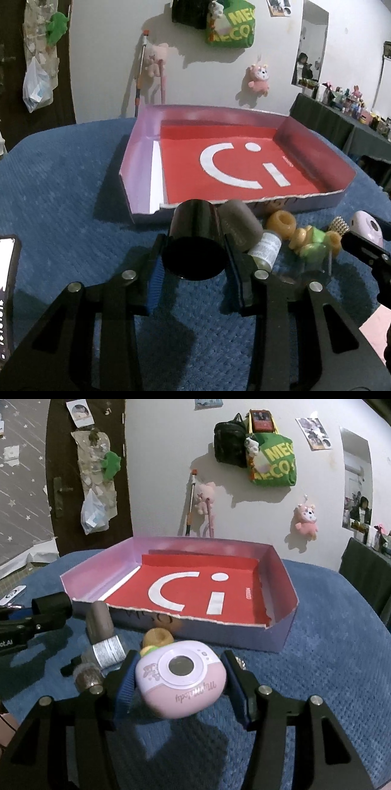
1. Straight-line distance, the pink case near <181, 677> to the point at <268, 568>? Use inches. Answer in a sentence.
The straight-line distance between the pink case near <181, 677> and the point at <268, 568> is 12.1 inches.
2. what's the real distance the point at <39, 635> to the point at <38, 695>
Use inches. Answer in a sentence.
The straight-line distance between the point at <39, 635> and the point at <38, 695> is 4.7 inches.
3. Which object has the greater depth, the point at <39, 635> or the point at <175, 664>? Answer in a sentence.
Of the point at <39, 635> and the point at <175, 664>, the one sitting further away is the point at <39, 635>.
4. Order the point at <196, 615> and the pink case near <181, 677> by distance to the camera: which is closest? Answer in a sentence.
Of the point at <196, 615> and the pink case near <181, 677>, the camera is closer to the pink case near <181, 677>.
